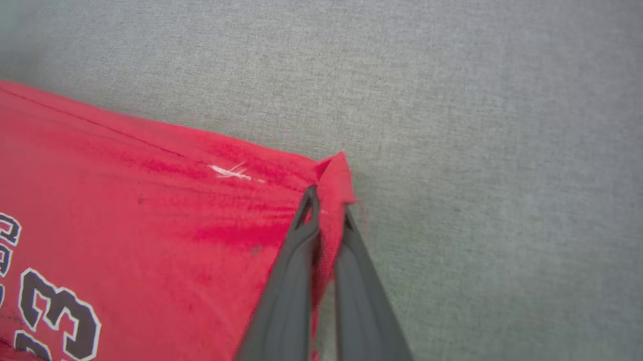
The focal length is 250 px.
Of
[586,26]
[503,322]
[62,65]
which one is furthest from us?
[62,65]

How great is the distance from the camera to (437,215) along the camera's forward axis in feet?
0.428

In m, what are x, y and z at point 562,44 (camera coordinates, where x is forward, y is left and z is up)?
(0.145, -0.152, 0.084)

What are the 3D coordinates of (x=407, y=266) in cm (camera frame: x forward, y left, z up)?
(12.8, -4.6, -4.7)

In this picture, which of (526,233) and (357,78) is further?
(357,78)

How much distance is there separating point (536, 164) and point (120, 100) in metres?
0.277

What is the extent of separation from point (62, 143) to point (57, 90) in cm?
7.2

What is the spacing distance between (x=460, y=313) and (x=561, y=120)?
122 millimetres

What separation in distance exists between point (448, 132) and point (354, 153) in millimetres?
55

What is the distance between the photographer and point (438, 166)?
136mm

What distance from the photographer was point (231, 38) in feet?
0.583

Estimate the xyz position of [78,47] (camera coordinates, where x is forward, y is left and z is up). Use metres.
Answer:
(0.203, 0.213, 0.115)

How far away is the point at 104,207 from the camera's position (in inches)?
5.86

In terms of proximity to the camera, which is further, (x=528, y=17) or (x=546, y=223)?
(x=528, y=17)

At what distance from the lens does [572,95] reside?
13.6 centimetres

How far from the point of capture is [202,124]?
0.162 meters

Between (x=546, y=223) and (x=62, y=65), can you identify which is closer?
(x=546, y=223)

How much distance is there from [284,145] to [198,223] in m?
0.065

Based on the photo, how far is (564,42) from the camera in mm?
145

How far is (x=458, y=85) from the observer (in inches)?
5.72

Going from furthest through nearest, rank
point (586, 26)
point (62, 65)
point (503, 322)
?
1. point (62, 65)
2. point (586, 26)
3. point (503, 322)

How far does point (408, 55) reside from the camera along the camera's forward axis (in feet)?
0.507

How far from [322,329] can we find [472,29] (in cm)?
20.1
